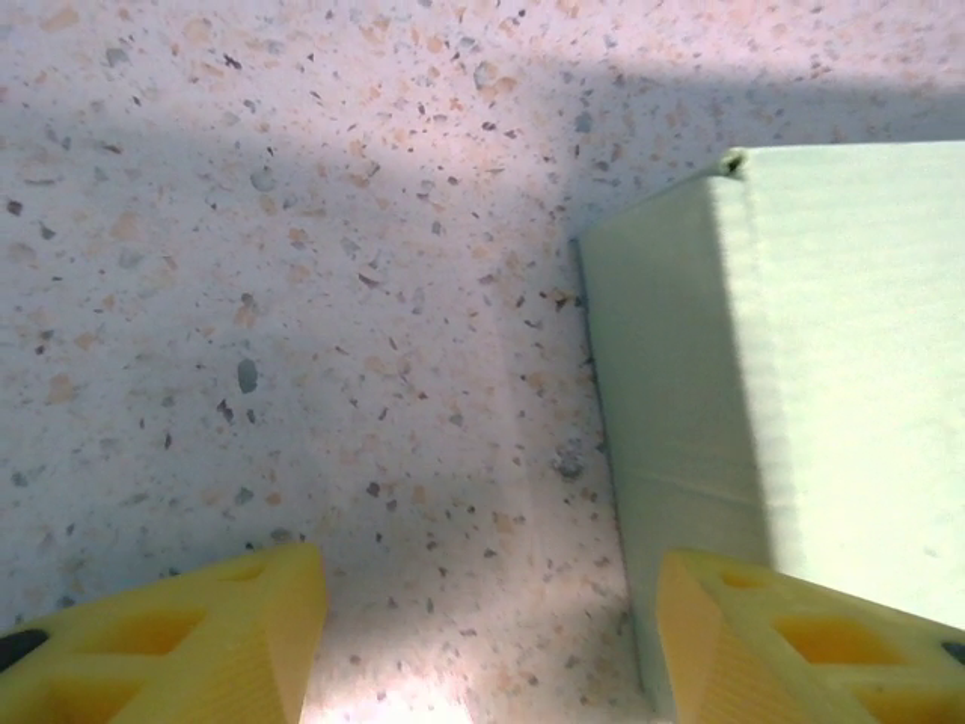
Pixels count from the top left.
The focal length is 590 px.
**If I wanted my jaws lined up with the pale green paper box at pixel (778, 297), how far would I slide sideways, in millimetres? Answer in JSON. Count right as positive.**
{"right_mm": 42}

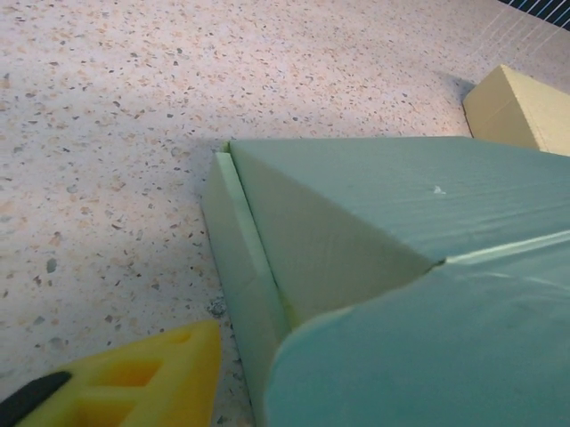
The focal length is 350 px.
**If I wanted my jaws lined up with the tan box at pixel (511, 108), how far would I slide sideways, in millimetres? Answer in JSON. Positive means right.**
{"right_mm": 158}

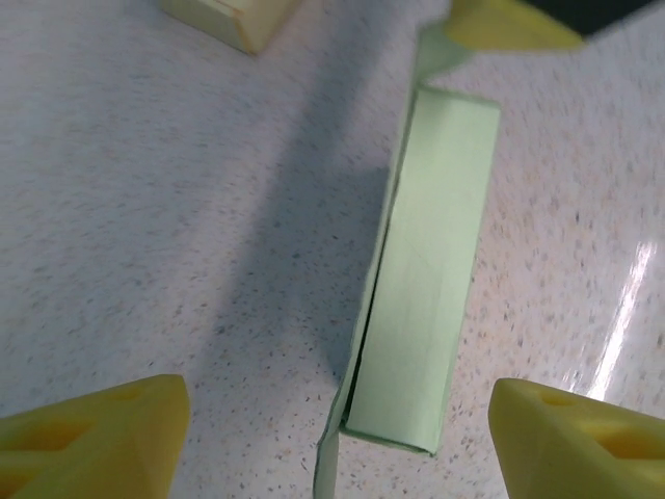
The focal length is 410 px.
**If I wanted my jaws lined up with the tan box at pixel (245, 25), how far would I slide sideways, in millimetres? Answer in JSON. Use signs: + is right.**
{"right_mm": -68}

